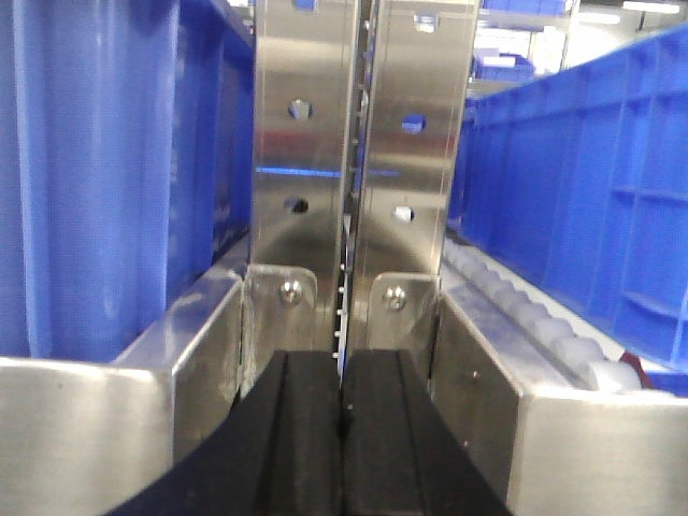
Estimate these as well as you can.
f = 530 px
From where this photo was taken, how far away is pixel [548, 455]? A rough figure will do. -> about 18 cm
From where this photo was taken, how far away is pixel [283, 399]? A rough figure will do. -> about 9 cm
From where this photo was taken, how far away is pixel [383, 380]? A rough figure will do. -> about 9 cm
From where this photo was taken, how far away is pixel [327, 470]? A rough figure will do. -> about 8 cm
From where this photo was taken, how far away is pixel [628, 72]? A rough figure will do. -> about 30 cm
